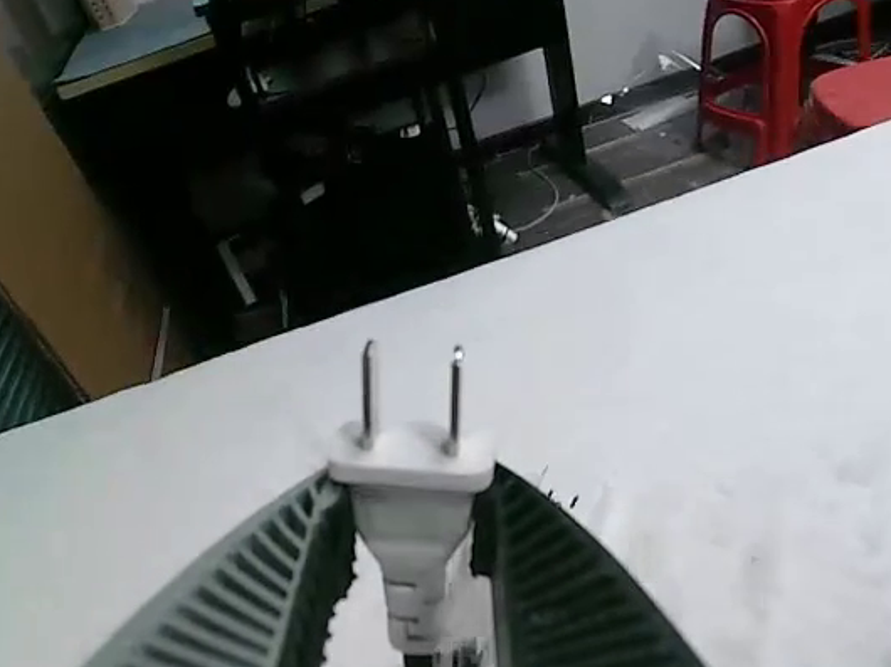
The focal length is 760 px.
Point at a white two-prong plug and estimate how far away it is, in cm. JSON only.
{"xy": [416, 476], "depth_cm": 11.7}
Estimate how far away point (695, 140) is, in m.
2.134
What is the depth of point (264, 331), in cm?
197.9
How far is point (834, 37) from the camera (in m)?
2.235
